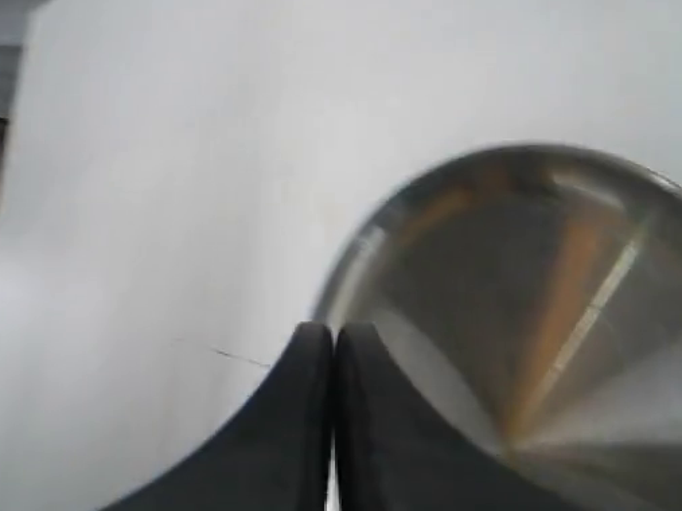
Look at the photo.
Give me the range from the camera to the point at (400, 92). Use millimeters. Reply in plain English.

The distance from the camera to the point at (400, 92) is 376 millimetres.

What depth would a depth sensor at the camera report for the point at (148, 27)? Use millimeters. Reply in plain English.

The distance from the camera to the point at (148, 27) comes out to 623 millimetres.

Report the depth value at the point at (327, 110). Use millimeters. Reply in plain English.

The picture puts the point at (327, 110) at a depth of 418 millimetres.

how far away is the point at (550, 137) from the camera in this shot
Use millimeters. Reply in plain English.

By my estimate, the point at (550, 137) is 305 millimetres from the camera.

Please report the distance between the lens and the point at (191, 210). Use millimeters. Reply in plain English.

The point at (191, 210) sits 516 millimetres from the camera.

